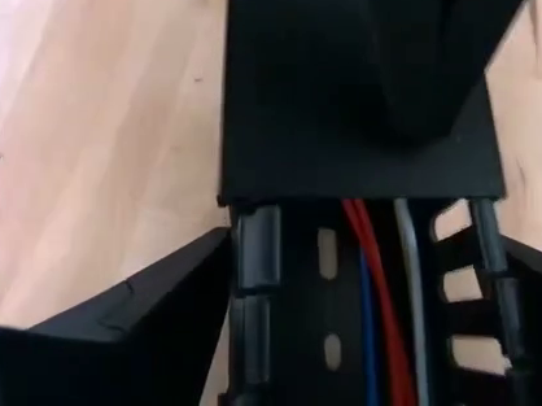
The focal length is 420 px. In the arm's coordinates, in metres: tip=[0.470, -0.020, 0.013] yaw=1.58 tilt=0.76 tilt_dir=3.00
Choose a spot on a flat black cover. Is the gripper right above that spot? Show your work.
Flat black cover: pixel (344, 160)
Spot straight below the gripper: (360, 250)
Gap right in the image ~ -0.010 m
Gap up in the image ~ 0.010 m
Image right, in the arm's axes = (cos(yaw), sin(yaw)) = (cos(1.58), sin(1.58)) = (-0.009, 1.000)
Image up, in the arm's axes = (-sin(yaw), cos(yaw)) = (-1.000, -0.009)
Move = gap right * image right + gap up * image up = -0.010 * (-0.009, 1.000) + 0.010 * (-1.000, -0.009) = (-0.010, -0.010) m
New position = tip + move = (0.470, -0.020) + (-0.010, -0.010) = (0.460, -0.030) m
Length of the move = sqrt((-0.010)**2 + (-0.010)**2) = 0.014 m
Lined up (within 0.02 m)? 0.014 < 0.02, so yes
